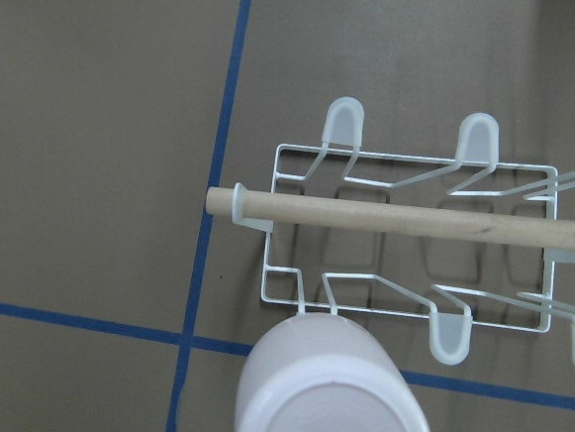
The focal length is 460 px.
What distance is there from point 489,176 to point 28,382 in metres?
0.43

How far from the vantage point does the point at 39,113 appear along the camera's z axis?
0.42m

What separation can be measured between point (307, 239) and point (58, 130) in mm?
245

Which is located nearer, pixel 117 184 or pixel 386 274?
pixel 386 274

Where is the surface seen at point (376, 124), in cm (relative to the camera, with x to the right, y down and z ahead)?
(7.7, -7.9, 39.2)

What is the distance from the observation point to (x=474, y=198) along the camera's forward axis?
38.1 centimetres

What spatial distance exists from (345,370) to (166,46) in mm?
366

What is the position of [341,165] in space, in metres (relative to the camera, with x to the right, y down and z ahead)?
(0.047, -0.043, 0.391)

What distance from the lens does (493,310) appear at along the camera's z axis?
0.37 meters

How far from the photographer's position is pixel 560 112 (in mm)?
381

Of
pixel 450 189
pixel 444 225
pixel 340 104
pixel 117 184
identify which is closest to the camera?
pixel 444 225

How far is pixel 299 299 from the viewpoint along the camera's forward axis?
0.35 m

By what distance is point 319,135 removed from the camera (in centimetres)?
39.5

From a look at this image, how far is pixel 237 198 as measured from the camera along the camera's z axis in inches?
8.49

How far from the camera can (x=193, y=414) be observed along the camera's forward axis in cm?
38.3

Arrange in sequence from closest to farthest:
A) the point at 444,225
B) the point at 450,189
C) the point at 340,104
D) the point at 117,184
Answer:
the point at 444,225
the point at 340,104
the point at 450,189
the point at 117,184

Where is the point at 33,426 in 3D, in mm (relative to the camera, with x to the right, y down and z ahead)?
(-217, 180, 393)

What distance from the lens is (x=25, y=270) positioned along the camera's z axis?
0.41 meters

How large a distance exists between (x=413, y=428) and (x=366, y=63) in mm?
331

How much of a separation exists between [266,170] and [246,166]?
18 mm

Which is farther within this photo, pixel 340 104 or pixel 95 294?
pixel 95 294

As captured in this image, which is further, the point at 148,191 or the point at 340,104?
the point at 148,191

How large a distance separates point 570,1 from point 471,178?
7.00 inches
